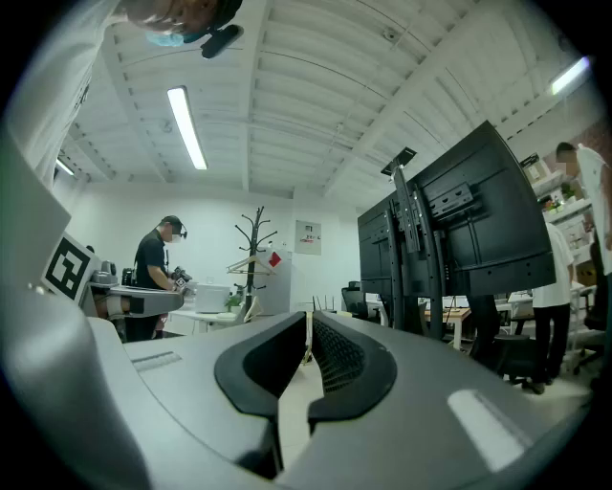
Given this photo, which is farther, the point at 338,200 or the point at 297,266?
the point at 338,200

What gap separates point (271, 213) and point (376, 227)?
2.000m

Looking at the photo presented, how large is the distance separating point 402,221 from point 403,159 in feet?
1.377

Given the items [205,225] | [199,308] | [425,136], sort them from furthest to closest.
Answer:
1. [205,225]
2. [425,136]
3. [199,308]

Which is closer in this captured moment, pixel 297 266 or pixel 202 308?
pixel 202 308

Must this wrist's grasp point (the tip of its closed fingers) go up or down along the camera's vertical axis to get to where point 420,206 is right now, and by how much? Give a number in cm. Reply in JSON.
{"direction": "up", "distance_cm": 22.0}

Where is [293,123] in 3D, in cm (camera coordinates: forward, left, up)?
(149.9, 19.1, 148.8)

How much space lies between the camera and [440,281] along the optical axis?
17.36 inches

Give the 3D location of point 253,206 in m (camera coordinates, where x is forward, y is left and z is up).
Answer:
(2.499, 0.995, 0.672)

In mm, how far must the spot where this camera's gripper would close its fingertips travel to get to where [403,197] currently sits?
854

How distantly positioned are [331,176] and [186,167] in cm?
266.5

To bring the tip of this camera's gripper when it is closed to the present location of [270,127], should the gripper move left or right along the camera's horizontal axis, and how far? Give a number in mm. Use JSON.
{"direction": "left", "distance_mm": 433}

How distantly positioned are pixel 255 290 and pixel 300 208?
1.628 metres

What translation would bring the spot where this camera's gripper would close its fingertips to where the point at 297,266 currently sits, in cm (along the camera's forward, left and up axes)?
(216.7, 16.0, -32.3)

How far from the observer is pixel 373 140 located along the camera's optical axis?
149.2 centimetres

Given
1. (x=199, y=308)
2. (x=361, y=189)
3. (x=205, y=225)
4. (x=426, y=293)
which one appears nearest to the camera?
(x=426, y=293)

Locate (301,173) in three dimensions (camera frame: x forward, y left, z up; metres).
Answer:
(2.402, 0.117, 1.225)

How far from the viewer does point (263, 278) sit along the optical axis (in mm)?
1681

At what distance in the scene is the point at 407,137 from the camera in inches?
58.27

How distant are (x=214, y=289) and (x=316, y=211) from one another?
208.0 centimetres

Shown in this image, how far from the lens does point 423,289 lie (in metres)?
0.573

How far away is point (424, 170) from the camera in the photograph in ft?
2.131

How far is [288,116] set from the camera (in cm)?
139.7

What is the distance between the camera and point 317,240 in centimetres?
249.8

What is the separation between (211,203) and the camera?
228.0 centimetres

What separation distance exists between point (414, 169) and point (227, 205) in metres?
3.380

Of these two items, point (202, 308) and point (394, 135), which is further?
point (394, 135)
